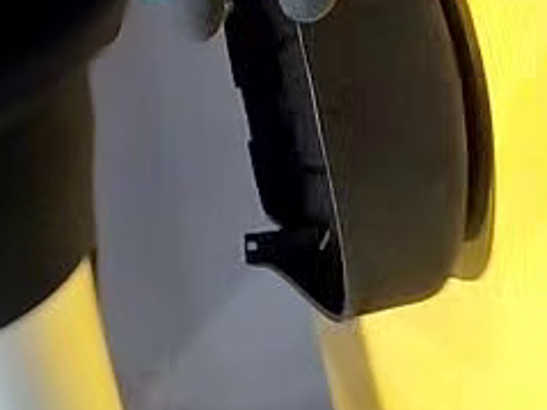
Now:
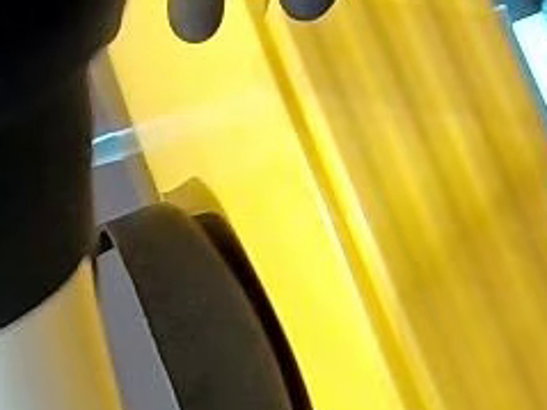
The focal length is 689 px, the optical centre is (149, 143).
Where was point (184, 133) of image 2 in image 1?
out of view
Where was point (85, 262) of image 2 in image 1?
on the gripper
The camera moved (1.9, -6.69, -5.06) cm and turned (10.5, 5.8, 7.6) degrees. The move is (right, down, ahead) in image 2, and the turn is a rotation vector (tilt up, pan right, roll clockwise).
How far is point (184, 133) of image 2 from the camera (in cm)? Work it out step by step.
Same point in image 1: out of view, so can't triangulate
Depth by eye ≈ 29.0 cm
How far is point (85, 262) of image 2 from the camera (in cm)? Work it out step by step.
Same point in image 1: it moves with the camera, so can't triangulate
Depth by eye ≈ 8.7 cm
